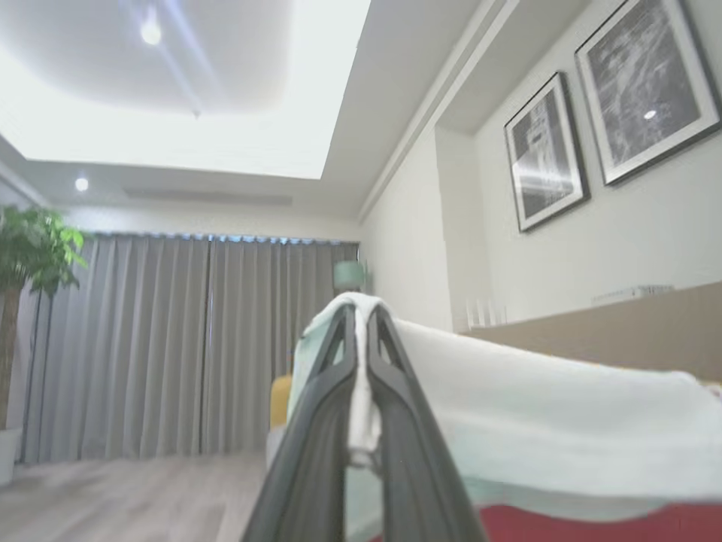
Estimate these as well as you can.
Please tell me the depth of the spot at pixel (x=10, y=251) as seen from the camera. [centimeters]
Approximately 238.6 centimeters.

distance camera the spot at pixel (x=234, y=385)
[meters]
Approximately 3.385 meters.

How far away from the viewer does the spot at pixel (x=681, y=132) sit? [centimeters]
Approximately 112.0 centimeters.

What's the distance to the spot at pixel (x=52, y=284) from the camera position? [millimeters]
Approximately 2577 millimeters.

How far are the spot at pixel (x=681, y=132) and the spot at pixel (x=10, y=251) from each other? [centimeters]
Approximately 359.3 centimeters.

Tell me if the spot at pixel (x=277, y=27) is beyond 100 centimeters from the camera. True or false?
True.

